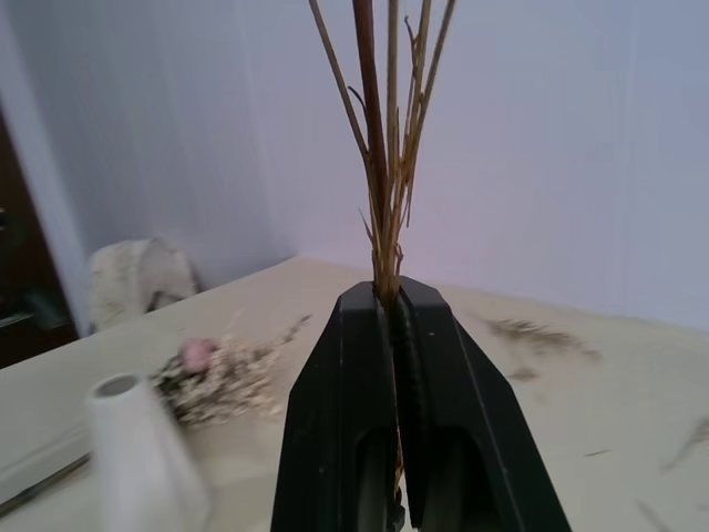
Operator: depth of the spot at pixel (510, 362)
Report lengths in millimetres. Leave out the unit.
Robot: 529
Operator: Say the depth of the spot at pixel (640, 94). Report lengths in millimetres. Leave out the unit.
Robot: 525
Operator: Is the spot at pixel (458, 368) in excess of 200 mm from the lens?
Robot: No.
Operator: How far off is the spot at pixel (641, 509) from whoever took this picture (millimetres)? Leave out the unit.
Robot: 317
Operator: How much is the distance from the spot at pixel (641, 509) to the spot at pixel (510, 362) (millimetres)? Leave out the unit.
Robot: 221
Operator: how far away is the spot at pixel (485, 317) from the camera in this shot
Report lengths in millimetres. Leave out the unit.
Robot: 651
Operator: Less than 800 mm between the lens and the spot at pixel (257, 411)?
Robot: Yes.
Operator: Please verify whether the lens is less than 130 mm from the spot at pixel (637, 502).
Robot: No.
